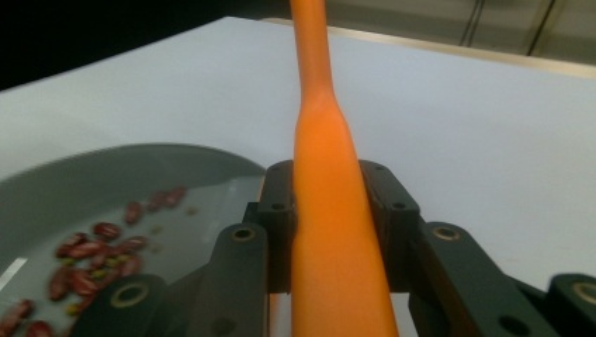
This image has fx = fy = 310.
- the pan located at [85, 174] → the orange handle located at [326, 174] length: 15.1cm
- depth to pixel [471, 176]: 19.2cm
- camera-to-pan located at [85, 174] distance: 17.2cm
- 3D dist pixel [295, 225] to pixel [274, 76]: 26.5cm
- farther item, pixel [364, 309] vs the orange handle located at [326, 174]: the orange handle located at [326, 174]
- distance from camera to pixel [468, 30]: 120.7cm
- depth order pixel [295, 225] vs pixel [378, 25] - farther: pixel [378, 25]
